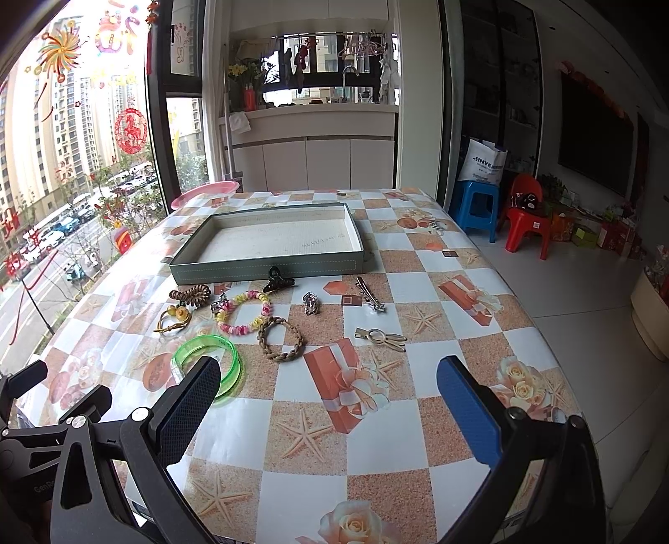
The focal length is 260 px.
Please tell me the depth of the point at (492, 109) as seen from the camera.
135 cm.
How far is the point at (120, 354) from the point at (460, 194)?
191 cm.
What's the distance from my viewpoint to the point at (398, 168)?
150 cm.
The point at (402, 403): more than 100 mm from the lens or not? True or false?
True.
